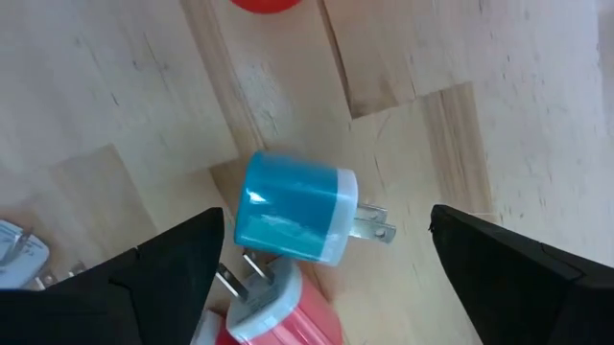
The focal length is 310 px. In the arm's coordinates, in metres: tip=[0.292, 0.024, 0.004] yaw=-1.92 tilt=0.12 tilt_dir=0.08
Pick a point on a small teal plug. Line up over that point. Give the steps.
Small teal plug: pixel (292, 222)
Going straight down, the gripper lands at: (336, 225)
Offset right in the image ≈ -0.013 m
Offset up in the image ≈ 0.005 m
Image right, in the arm's axes = (cos(yaw), sin(yaw)) = (cos(-1.92), sin(-1.92)) = (-0.342, -0.940)
Image up, in the arm's axes = (-sin(yaw), cos(yaw)) = (0.940, -0.342)
Move = offset right × image right + offset up × image up = -0.013 × (-0.342, -0.940) + 0.005 × (0.940, -0.342) = (0.009, 0.011) m
New position = tip + move = (0.292, 0.024) + (0.009, 0.011) = (0.301, 0.035) m
Distance to move = √(0.009² + 0.011²) = 0.014 m
Lined up already (within 0.02 m)? 0.014 < 0.02, so yes
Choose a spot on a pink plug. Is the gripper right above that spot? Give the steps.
Pink plug: pixel (278, 321)
Going straight down, the gripper lands at: (336, 225)
Offset right in the image ≈ -0.018 m
Offset up in the image ≈ -0.031 m
Image right, in the arm's axes = (cos(yaw), sin(yaw)) = (cos(-1.92), sin(-1.92)) = (-0.342, -0.940)
Image up, in the arm's axes = (-sin(yaw), cos(yaw)) = (0.940, -0.342)
Move = offset right × image right + offset up × image up = -0.018 × (-0.342, -0.940) + (-0.031) × (0.940, -0.342) = (-0.023, 0.028) m
New position = tip + move = (0.292, 0.024) + (-0.023, 0.028) = (0.269, 0.052) m
Distance to move = √((-0.023)² + 0.028²) = 0.036 m
Lined up (within 0.02 m)? 0.036 ≥ 0.02, so no
